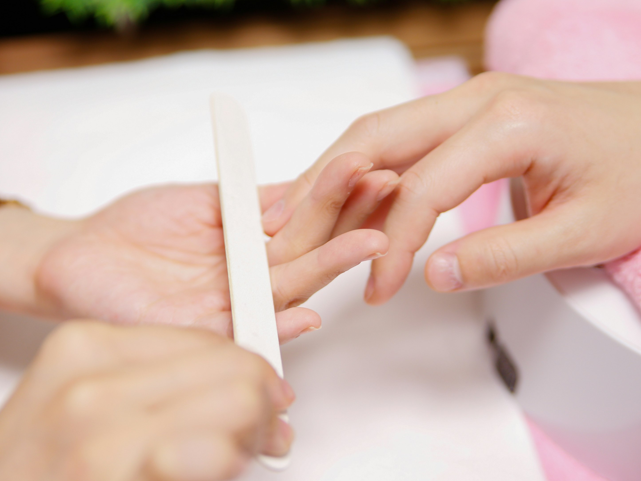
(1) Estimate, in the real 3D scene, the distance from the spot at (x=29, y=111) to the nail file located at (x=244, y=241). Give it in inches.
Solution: Approx. 10.6 in
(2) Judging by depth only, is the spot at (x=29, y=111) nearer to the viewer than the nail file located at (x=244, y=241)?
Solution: No
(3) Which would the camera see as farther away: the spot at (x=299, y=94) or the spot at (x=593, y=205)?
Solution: The spot at (x=299, y=94)
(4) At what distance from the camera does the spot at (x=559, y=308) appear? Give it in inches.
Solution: Approx. 12.7 in
